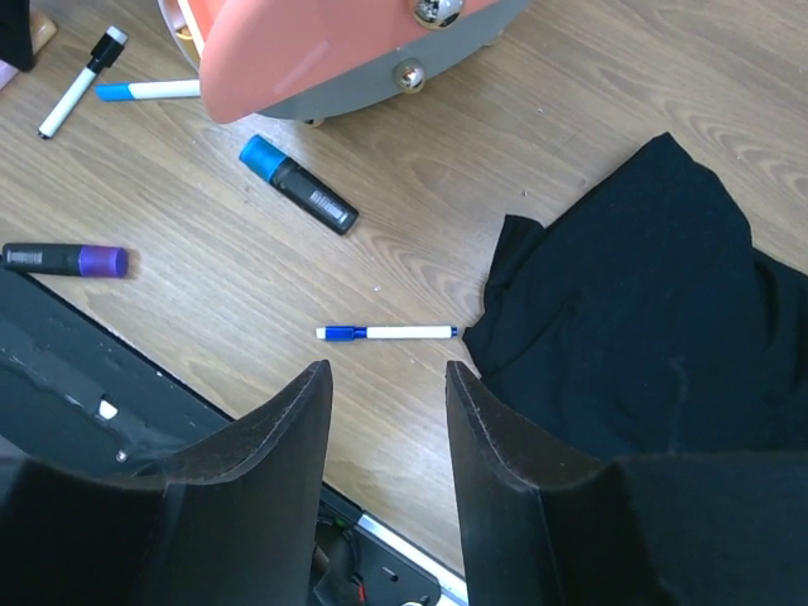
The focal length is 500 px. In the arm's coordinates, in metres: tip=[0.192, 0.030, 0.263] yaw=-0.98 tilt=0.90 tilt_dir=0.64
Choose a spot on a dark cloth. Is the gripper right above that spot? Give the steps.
Dark cloth: at (631, 317)
Going straight down, the gripper lands at: (420, 337)
Error right in the image: about 0.160 m
Error up in the image: about 0.014 m
Image right, in the arm's axes = (cos(yaw), sin(yaw)) = (cos(-0.98), sin(-0.98)) = (0.557, -0.830)
Image up, in the arm's axes = (-sin(yaw), cos(yaw)) = (0.830, 0.557)
Move = error right * image right + error up * image up = 0.160 * (0.557, -0.830) + 0.014 * (0.830, 0.557) = (0.101, -0.125) m
Target = tip + move = (0.192, 0.030) + (0.101, -0.125) = (0.293, -0.095) m
Distance to move = sqrt(0.101^2 + (-0.125)^2) = 0.161 m
Lined up (within 0.02 m)? 0.161 >= 0.02, so no
